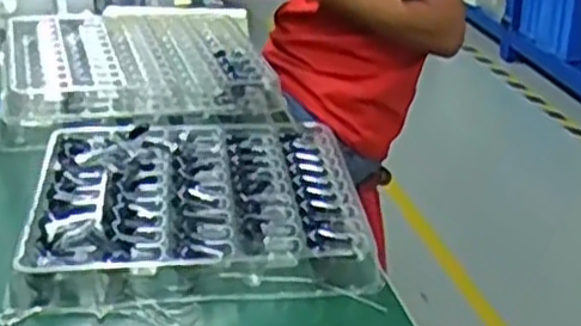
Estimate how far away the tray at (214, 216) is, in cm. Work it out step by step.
Edges: (7, 284), (384, 284)
Actual size ≈ 30.0 cm
Size in pixels = 384 - 7 = 377 px
Focal length ≈ 890 px
Depth = focal length × actual size / size in pixels = 890 × 30.0 / 377 = 70.8 cm
